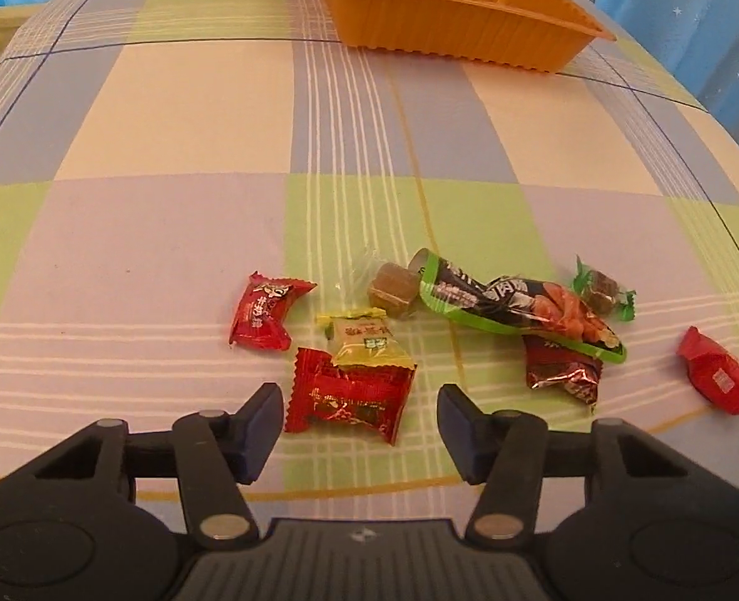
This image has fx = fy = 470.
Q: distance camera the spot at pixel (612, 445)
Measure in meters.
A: 0.082 meters
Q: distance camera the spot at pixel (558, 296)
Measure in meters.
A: 0.200 meters
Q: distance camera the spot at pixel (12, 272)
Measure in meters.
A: 0.190 meters
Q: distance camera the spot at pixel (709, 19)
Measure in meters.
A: 0.646 meters
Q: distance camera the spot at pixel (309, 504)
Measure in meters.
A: 0.165 meters
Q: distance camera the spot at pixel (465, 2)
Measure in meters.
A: 0.296 meters
